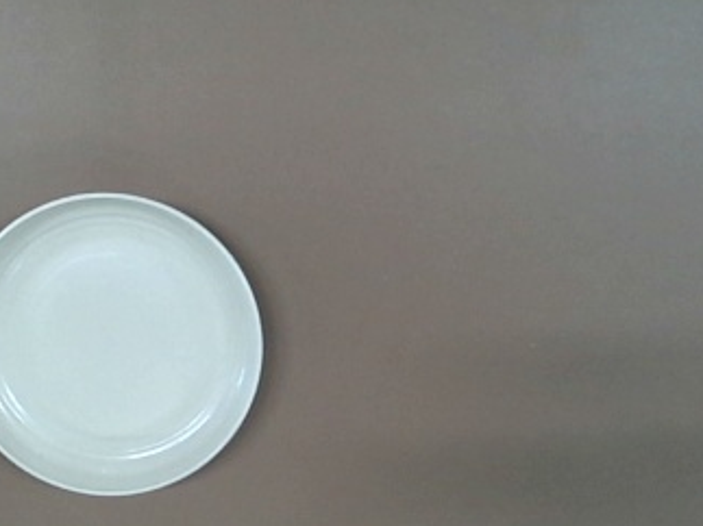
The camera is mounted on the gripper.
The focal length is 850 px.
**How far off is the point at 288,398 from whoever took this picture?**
22.2 inches

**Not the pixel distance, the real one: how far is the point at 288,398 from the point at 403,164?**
6.8 inches

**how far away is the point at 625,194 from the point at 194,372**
11.9 inches

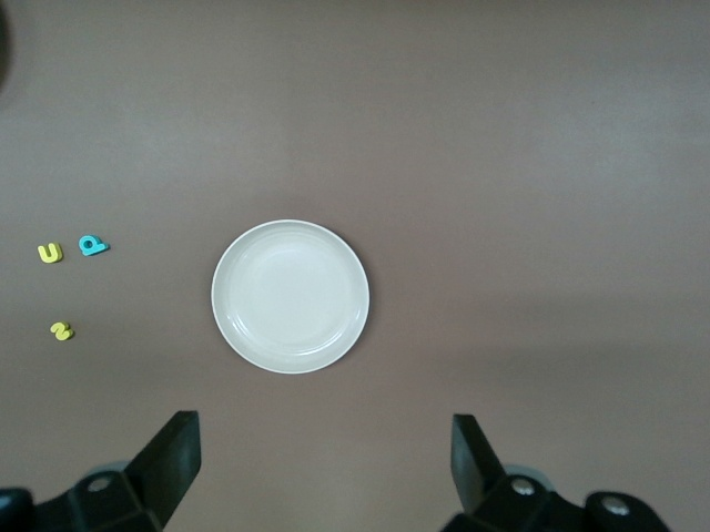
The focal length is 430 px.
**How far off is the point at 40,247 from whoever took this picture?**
21.9 inches

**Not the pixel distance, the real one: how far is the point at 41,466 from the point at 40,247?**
12.5 inches

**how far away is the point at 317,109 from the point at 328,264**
7.6 inches

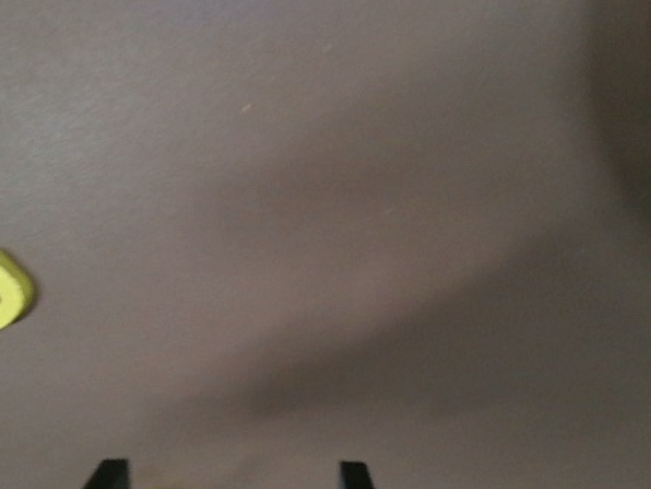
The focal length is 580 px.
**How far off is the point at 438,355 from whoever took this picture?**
8.3 inches

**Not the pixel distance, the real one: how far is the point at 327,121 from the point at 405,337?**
3.1 inches

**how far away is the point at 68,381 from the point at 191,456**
2.1 inches

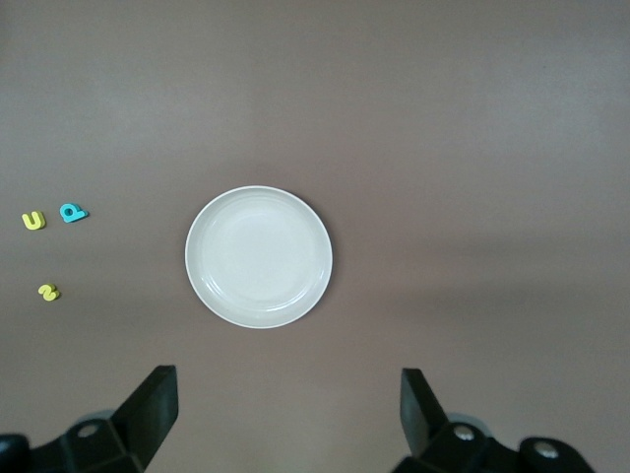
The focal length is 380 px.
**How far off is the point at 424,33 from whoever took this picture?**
18.7 inches

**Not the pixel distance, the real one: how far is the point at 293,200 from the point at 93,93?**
11.9 inches

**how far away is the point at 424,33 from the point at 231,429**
24.8 inches

